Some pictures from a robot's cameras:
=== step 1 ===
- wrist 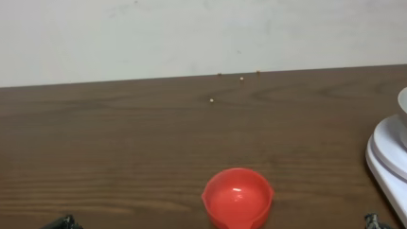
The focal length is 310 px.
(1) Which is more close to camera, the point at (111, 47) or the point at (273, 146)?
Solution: the point at (273, 146)
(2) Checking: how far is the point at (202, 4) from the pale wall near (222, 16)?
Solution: 0.042 meters
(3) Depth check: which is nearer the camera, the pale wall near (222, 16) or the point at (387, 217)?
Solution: the point at (387, 217)
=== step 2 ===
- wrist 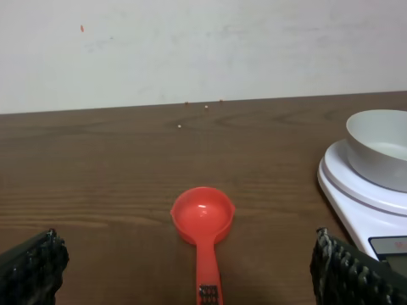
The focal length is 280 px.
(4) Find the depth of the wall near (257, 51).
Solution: 0.558 meters
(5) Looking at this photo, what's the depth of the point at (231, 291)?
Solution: 0.243 meters
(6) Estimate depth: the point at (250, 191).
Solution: 0.353 meters
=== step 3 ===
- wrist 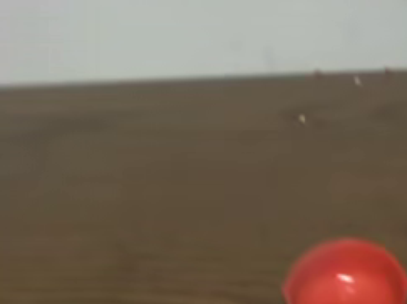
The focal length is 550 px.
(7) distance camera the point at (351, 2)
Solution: 0.551 meters
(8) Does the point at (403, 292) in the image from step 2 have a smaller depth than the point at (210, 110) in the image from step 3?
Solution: yes
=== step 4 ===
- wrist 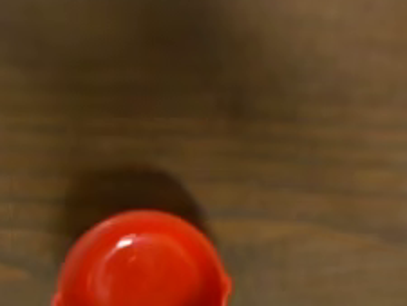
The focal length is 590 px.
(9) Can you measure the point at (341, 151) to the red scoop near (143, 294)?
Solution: 0.115 meters
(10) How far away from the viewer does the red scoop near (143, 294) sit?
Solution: 0.250 meters
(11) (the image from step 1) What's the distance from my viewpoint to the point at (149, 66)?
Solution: 0.611 meters
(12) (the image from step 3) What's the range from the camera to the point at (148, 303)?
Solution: 0.331 meters
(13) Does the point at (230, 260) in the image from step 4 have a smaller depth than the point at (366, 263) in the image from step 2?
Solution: no
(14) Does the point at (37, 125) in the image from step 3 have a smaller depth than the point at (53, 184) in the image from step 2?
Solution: no
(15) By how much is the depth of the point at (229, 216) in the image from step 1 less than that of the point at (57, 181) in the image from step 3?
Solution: 0.187 meters
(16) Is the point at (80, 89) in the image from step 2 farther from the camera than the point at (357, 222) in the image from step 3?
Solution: yes
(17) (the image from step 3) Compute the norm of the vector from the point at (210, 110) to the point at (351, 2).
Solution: 0.182 meters
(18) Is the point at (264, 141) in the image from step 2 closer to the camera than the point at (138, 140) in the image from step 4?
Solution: no
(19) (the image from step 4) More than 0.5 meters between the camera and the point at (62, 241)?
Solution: no
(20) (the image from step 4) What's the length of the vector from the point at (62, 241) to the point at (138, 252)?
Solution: 0.038 meters
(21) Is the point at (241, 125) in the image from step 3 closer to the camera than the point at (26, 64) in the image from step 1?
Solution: yes
